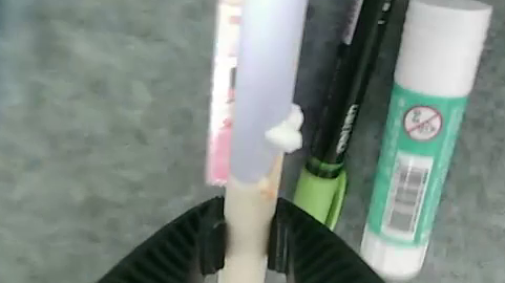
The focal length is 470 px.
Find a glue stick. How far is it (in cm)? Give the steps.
Pixel: (444, 26)
Edges: (385, 128), (453, 145)
Apparent size = sqrt((453 - 385)^2 + (145 - 128)^2) = 70 px
Actual size ≈ 1.8 cm
Distance = focal length * actual size / apparent size = 470 * 1.8 / 70 = 12.1 cm
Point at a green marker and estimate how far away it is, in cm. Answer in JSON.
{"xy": [321, 187], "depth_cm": 14.4}
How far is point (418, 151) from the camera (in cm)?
12.8
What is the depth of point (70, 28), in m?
0.138
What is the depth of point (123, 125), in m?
0.151
